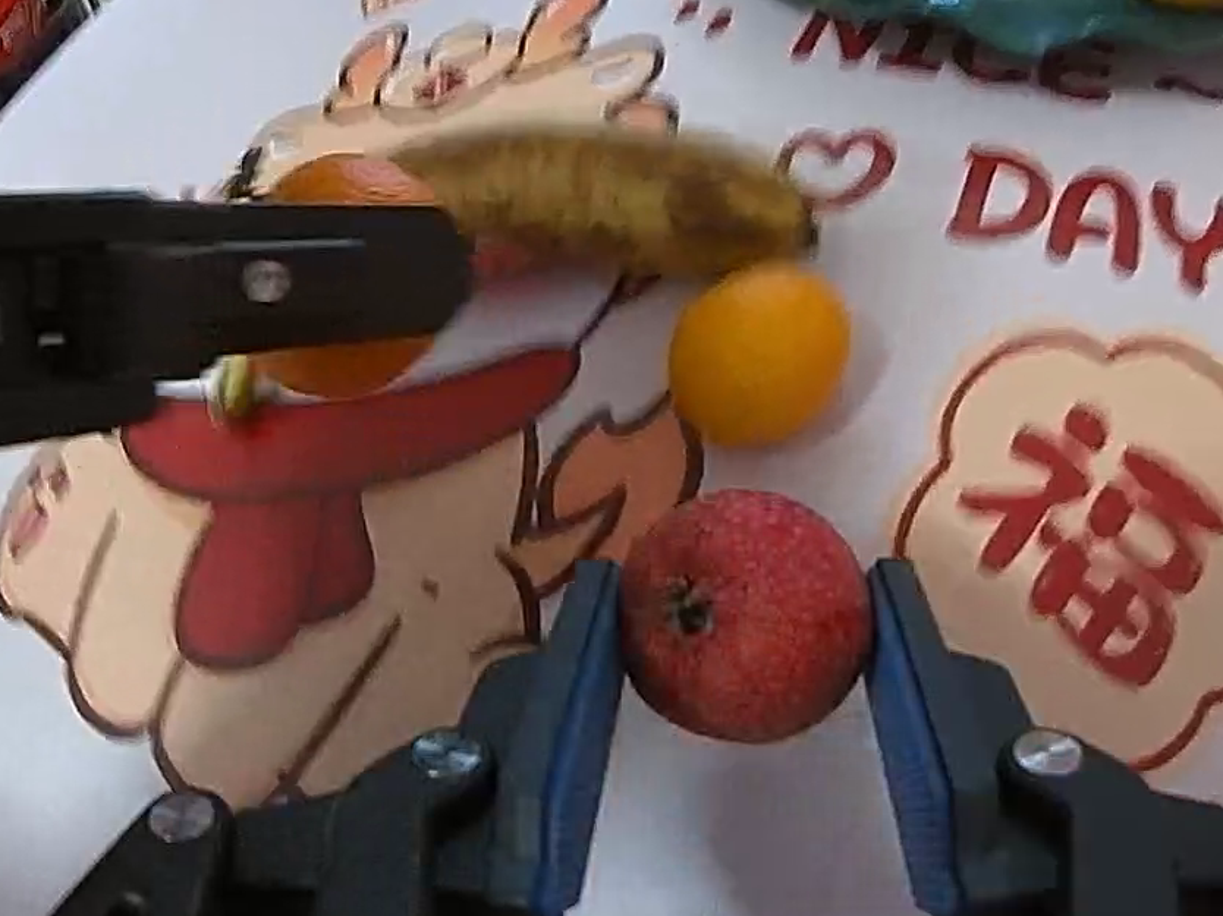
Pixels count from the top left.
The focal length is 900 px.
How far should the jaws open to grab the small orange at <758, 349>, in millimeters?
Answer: 33
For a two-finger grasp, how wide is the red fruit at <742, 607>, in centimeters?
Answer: 3.2
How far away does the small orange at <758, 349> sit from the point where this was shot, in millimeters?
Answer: 162
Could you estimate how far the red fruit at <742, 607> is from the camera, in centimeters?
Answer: 10.7
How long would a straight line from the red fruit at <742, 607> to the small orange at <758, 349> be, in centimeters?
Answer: 6.4
